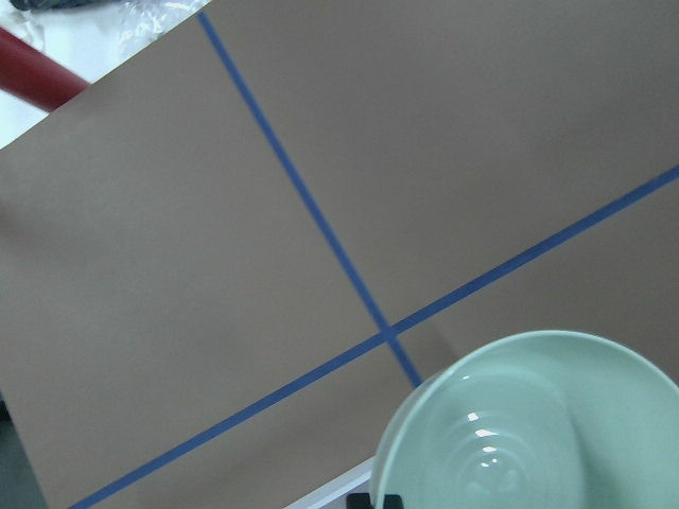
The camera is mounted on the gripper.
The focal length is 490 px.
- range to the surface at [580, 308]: 41.2cm
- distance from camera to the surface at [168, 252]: 50.0cm
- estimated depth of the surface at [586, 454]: 21.0cm
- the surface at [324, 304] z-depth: 45.9cm
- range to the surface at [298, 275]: 46.8cm
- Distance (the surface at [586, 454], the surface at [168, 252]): 41.2cm
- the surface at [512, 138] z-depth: 44.0cm
